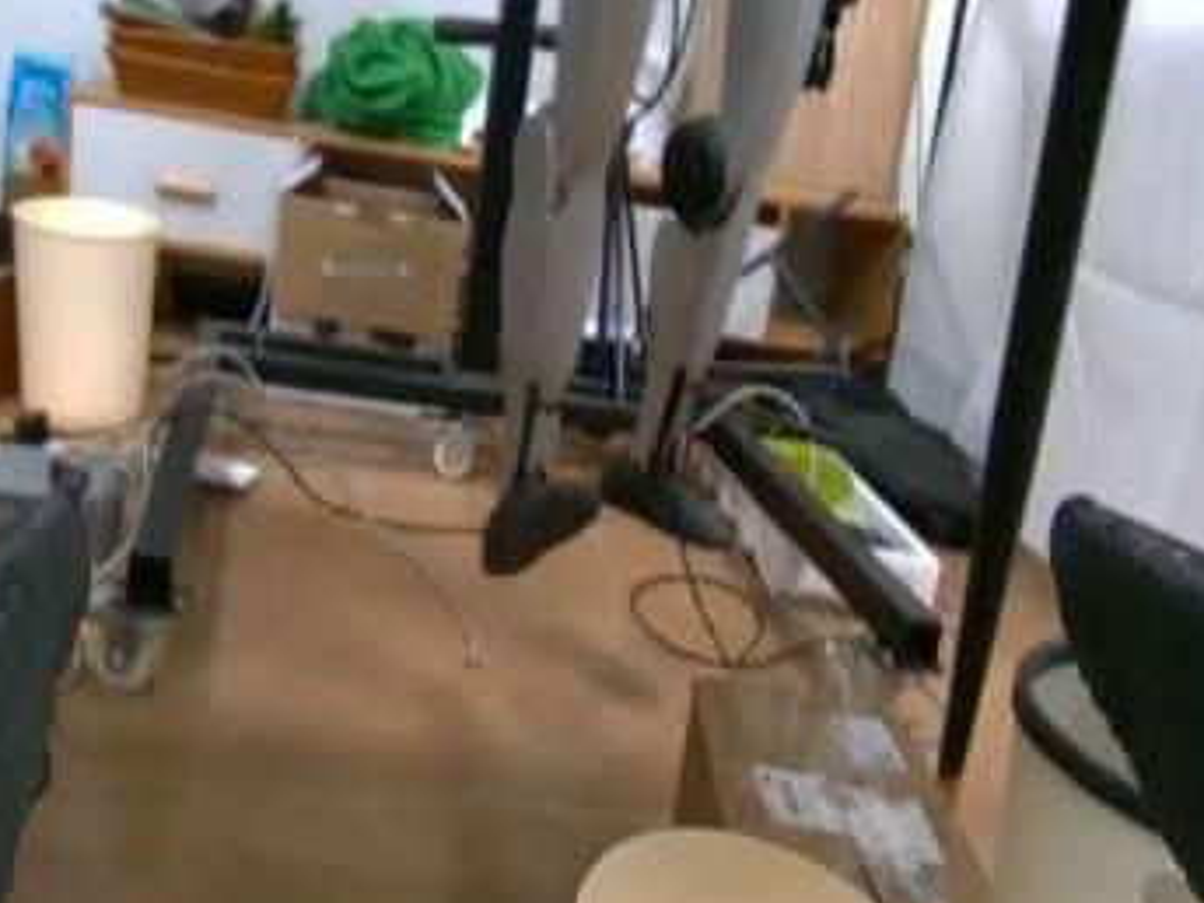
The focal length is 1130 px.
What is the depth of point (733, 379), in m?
2.38
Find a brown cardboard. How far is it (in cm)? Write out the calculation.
Pixel: (372, 257)
Endpoints: (279, 245), (463, 269)
Span in the image = sqrt((463 - 279)**2 + (269 - 245)**2) = 186 px
True span ~ 35.1 cm
Distance = focal length * true span / span in the image = 1130 * 35.1 / 186 = 213.2 cm
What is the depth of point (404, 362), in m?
2.07
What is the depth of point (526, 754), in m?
1.36
